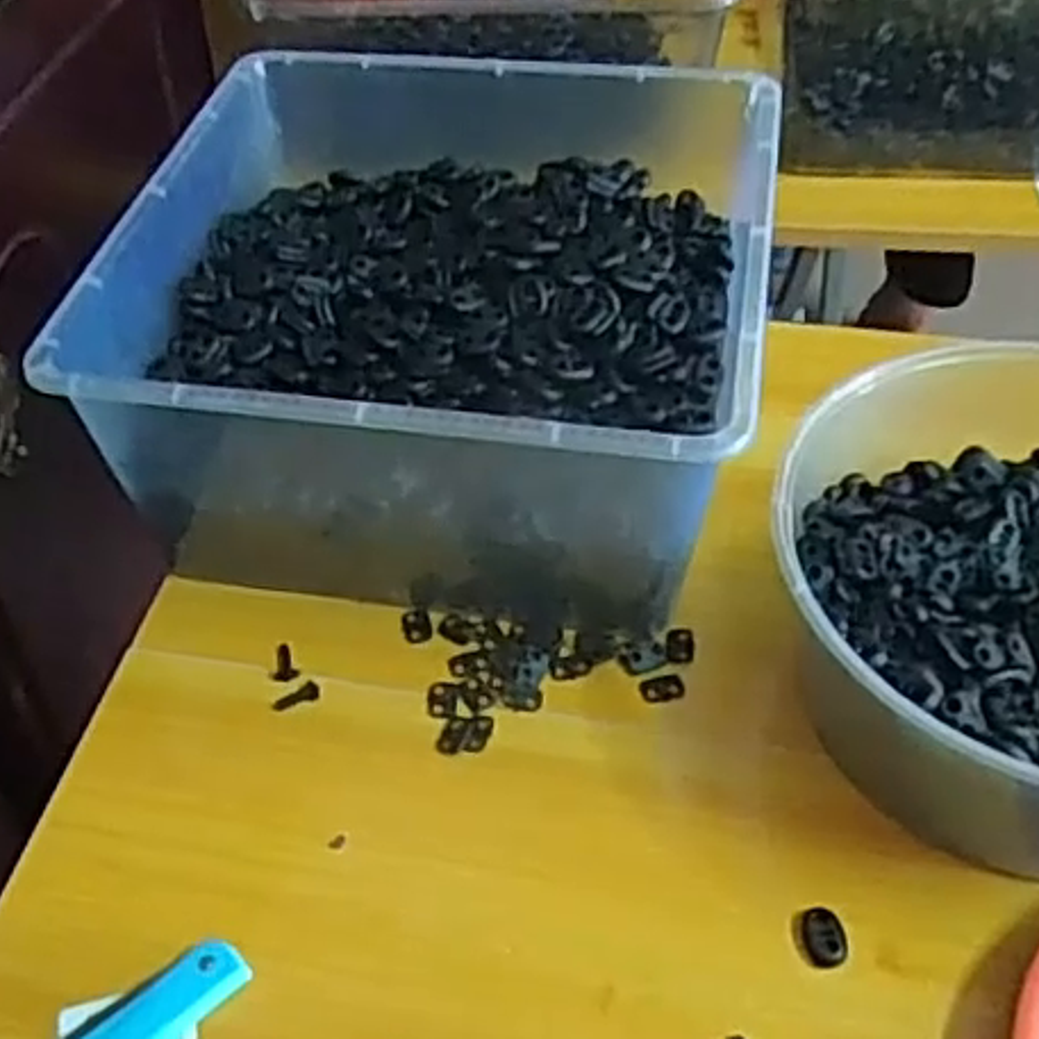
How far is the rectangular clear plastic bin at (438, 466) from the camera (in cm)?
64.8
